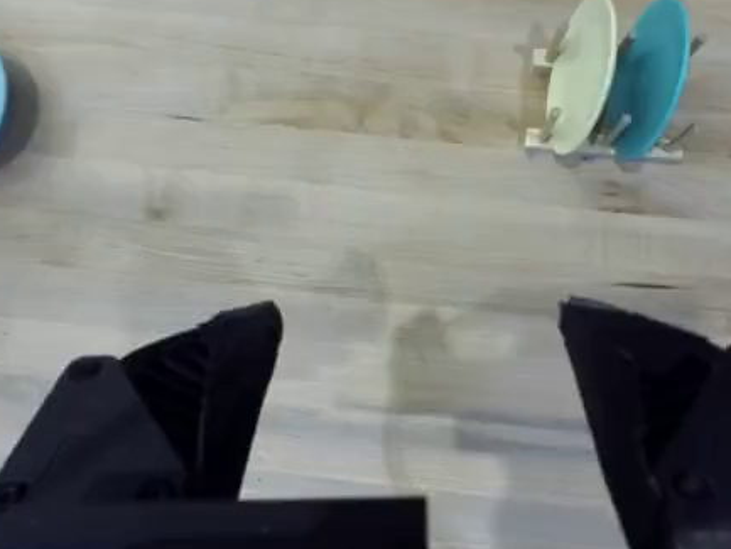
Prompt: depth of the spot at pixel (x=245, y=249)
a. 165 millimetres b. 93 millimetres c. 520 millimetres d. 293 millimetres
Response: c. 520 millimetres

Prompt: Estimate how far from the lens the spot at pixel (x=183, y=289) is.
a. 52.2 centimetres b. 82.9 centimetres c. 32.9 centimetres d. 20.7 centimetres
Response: a. 52.2 centimetres

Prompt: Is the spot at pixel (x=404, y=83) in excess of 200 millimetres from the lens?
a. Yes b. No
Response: a. Yes

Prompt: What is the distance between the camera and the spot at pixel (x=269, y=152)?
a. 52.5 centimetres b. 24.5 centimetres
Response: a. 52.5 centimetres

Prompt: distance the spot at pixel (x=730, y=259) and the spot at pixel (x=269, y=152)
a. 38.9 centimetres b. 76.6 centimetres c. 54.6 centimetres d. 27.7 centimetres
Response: a. 38.9 centimetres

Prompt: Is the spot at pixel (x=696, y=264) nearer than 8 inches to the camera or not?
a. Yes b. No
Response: b. No

